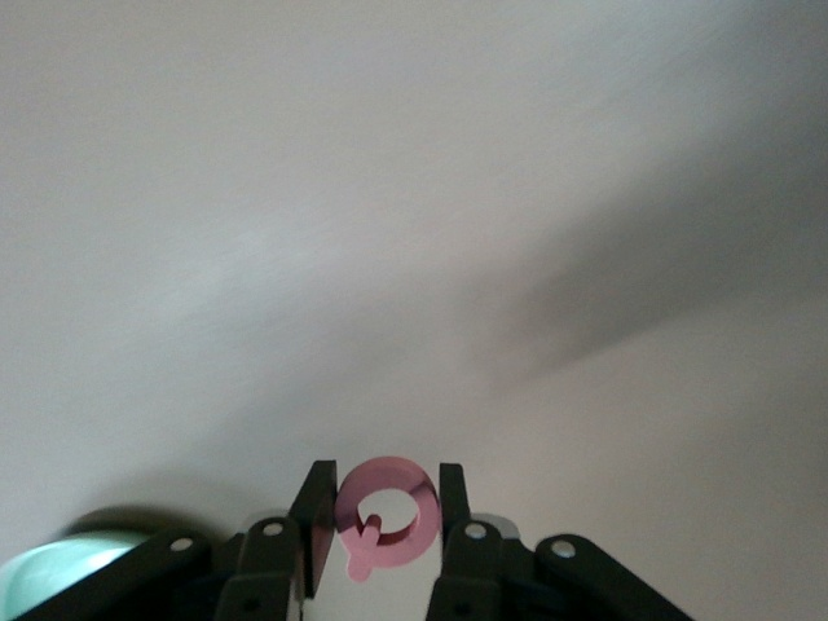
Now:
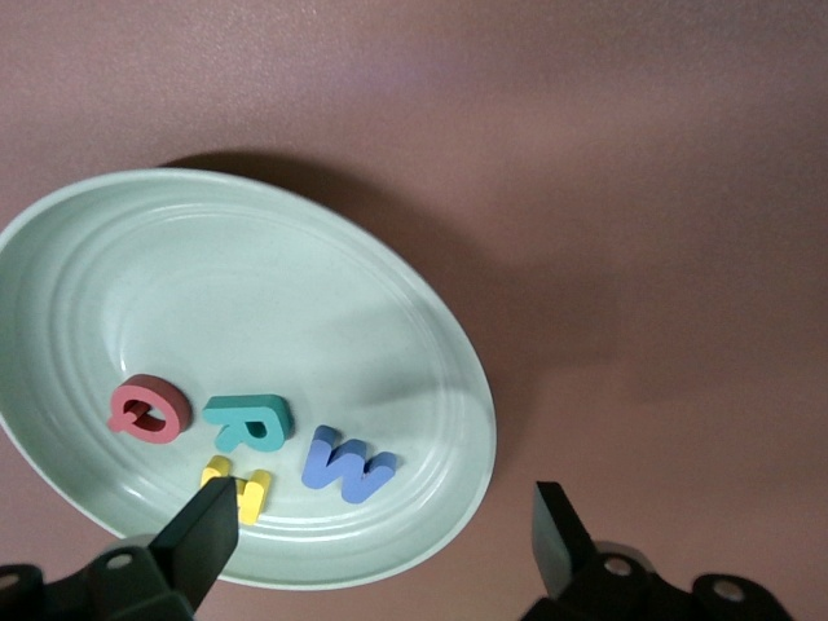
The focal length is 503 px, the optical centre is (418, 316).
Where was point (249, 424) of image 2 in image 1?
out of view
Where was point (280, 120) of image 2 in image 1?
[118, 491]
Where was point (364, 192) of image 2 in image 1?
[167, 513]
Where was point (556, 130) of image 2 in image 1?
[235, 467]
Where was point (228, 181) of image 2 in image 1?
[84, 542]
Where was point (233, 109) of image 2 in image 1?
[97, 491]
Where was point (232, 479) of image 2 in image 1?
on the gripper
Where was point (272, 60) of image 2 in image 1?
[105, 468]
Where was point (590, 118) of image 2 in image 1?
[247, 459]
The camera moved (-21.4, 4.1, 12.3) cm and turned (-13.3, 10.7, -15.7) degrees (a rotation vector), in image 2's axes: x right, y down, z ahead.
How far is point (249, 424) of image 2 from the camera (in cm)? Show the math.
Same point in image 1: out of view, so can't triangulate
Depth by eye ≈ 21.2 cm
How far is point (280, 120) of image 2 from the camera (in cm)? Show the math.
Same point in image 1: (118, 491)
Lens distortion: small
Corrected for the turn = (118, 491) rotated by (13.3, -10.7, 15.7) degrees = (-38, 276)
Shift in x = -38 - 280 = -318 px
Pixels from centre = -38 - 418 = -456 px
Depth = (focal length * move right - pixels from centre * move ahead) / shift = (503 * (-21.4) - (-456) * 12.3) / (-318) = (-10764.2 - (-5608.8)) / (-318) = -5155.4 / (-318) = 16.2 cm
